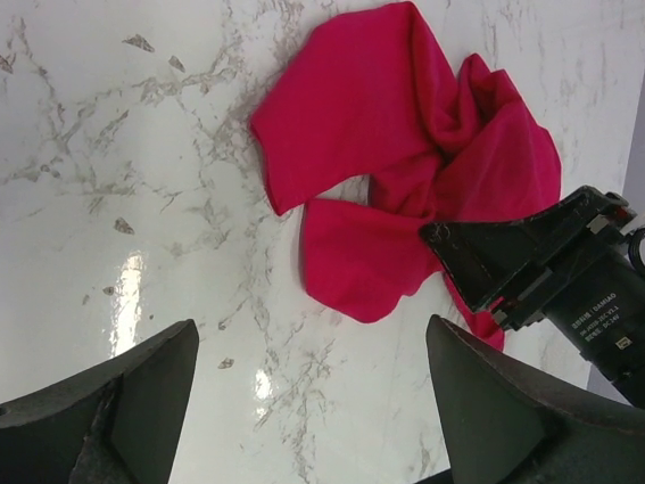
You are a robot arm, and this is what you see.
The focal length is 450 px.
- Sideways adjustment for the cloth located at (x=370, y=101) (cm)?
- right: 3.9 centimeters
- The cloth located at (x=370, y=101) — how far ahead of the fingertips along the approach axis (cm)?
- 20.0 centimeters
